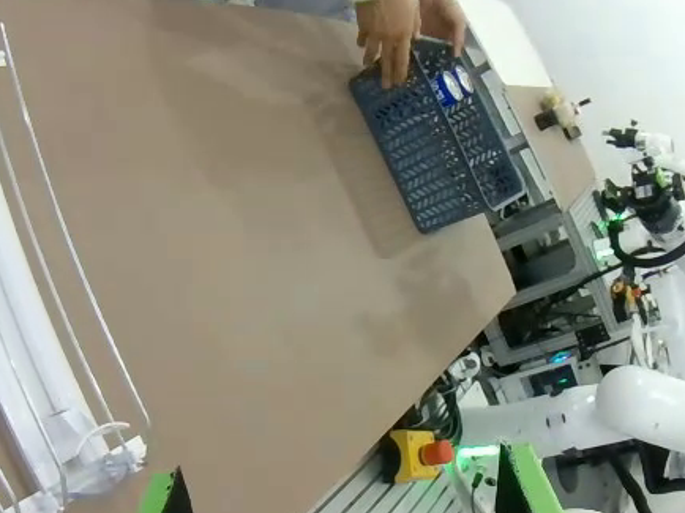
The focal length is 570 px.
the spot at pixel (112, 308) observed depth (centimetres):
44.6
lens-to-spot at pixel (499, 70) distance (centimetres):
252.1
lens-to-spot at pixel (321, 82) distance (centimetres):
84.2
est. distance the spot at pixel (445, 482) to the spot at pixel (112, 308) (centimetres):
72.3
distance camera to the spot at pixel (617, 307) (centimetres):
264.7
